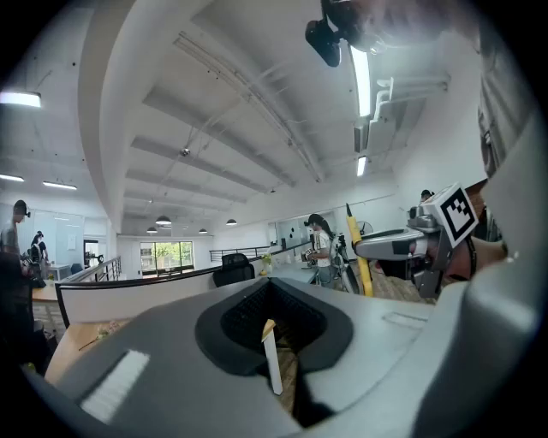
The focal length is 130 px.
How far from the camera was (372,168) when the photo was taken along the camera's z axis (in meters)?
4.057

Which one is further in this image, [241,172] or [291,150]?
[241,172]

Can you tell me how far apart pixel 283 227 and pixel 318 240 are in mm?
4992

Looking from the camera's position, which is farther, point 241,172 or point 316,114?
point 241,172

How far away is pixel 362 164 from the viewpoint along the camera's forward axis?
9.815 ft

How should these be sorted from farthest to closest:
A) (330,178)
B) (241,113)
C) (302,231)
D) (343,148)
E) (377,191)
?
(302,231) → (330,178) → (377,191) → (343,148) → (241,113)

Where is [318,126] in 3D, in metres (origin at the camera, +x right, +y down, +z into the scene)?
(1.077, -2.093, 2.505)

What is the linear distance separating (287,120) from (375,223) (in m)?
4.693

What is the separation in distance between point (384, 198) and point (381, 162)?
1.395 metres

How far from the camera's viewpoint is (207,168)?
3763 millimetres

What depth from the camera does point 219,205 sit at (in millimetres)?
6805

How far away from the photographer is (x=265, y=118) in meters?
1.999

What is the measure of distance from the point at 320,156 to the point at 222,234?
241.39 inches

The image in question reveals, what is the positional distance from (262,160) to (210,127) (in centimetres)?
183.9

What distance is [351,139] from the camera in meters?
2.875

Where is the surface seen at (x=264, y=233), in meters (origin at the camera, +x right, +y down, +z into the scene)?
(-0.385, 0.828, 6.356)

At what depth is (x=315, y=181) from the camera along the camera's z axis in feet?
17.852

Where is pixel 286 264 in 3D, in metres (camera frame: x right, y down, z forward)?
(0.282, 0.924, 2.415)

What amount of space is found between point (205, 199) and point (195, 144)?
3578 millimetres

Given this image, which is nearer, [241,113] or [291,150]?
[241,113]

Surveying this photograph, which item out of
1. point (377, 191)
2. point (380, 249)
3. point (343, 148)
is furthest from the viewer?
point (377, 191)

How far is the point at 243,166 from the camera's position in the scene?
4218 millimetres

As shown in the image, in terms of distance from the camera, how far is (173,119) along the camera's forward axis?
1.893 metres
